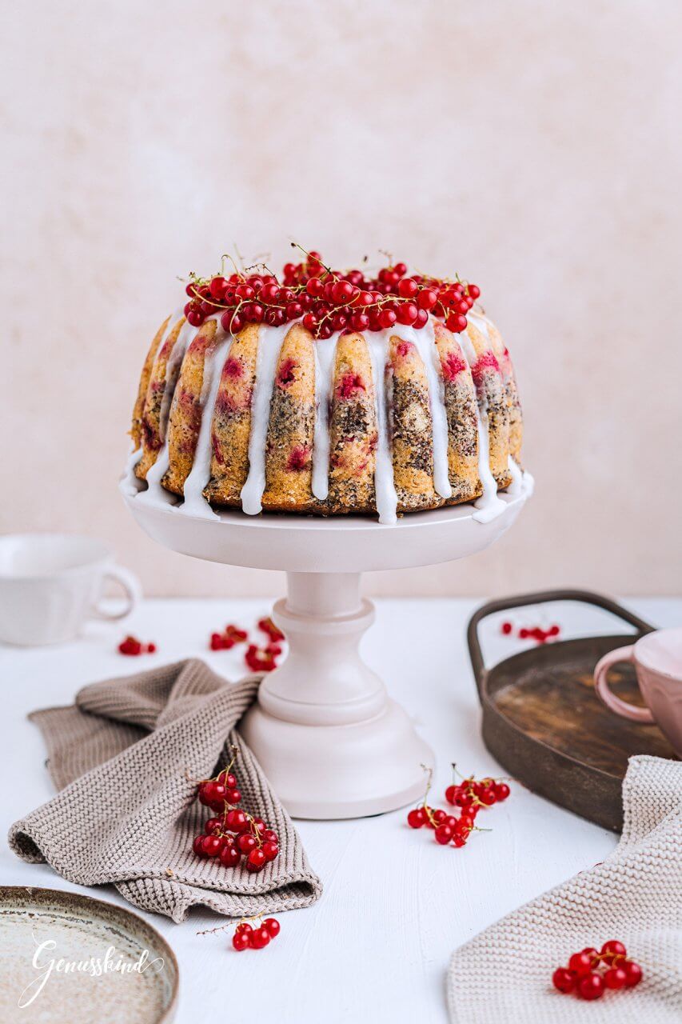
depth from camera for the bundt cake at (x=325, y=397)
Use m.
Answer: 0.868
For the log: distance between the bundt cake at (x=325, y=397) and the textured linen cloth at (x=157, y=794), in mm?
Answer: 244
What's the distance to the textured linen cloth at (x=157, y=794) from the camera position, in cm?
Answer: 90.8
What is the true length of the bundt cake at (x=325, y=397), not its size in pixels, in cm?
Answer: 20.6
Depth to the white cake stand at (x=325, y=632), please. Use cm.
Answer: 95.1
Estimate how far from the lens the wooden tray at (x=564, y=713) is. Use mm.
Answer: 1043
